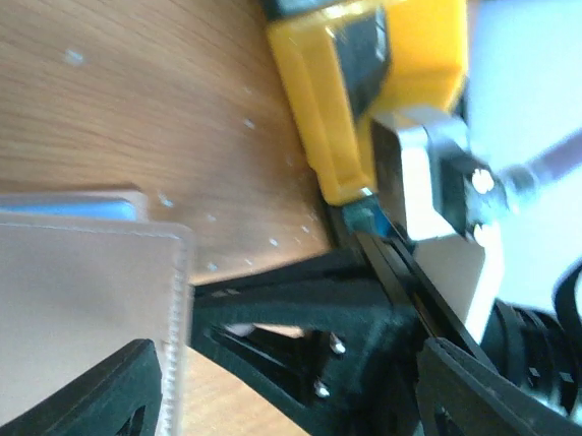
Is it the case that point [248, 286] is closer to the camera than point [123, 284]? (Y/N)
N

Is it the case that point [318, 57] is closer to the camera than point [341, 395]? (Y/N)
N

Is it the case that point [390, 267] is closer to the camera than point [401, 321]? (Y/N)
N

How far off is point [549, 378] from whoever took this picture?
15.2 cm

